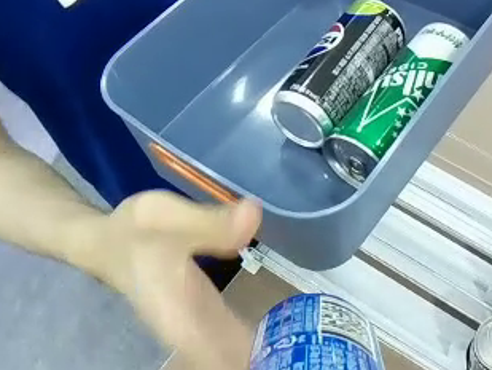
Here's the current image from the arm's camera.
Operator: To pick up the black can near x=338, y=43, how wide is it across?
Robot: 50 millimetres
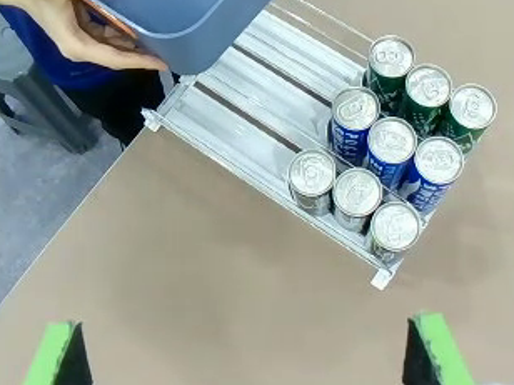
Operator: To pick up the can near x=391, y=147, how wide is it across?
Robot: 45 millimetres
